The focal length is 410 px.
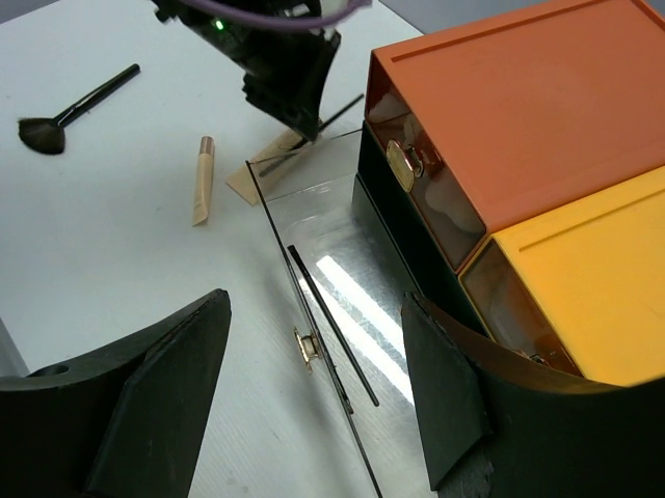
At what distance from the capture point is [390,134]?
32.5cm

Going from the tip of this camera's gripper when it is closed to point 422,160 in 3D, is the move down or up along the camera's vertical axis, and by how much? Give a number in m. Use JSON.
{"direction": "up", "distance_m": 0.084}

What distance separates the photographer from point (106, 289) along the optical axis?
0.456 meters

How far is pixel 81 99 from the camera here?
0.564m

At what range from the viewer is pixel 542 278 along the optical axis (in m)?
0.227

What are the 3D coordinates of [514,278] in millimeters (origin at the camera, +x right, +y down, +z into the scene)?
(105, 14, 234)

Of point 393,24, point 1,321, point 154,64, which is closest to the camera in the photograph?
point 1,321

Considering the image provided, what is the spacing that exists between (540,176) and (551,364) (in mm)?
115

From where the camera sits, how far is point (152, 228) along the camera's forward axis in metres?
0.491

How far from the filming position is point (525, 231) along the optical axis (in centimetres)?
23.8

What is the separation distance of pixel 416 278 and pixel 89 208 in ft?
1.329

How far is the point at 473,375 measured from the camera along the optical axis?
0.256 feet

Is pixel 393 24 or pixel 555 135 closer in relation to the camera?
pixel 555 135

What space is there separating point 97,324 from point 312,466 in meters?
0.274

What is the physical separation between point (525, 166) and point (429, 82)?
0.090 m

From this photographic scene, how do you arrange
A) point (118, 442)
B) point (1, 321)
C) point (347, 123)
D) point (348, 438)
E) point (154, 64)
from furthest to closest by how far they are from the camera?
point (154, 64), point (347, 123), point (1, 321), point (348, 438), point (118, 442)

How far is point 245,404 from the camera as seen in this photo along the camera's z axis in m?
0.411

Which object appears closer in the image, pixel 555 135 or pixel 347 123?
pixel 555 135

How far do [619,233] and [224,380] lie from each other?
0.364 metres

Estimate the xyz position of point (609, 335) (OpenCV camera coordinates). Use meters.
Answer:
(0.147, 0.043, 0.214)

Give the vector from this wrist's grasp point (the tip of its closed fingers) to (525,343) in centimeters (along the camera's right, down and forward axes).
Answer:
(12.5, 3.8, 10.0)

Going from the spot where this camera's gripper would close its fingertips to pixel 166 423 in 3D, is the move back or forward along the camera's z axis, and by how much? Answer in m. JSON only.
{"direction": "back", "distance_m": 0.056}

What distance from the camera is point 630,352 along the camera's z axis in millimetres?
211

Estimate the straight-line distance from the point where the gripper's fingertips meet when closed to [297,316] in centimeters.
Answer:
30.9

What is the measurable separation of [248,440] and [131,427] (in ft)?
1.166

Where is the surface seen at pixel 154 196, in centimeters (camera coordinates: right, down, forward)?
(-22.5, -7.4, 51.0)

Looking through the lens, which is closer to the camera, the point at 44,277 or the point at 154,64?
the point at 44,277
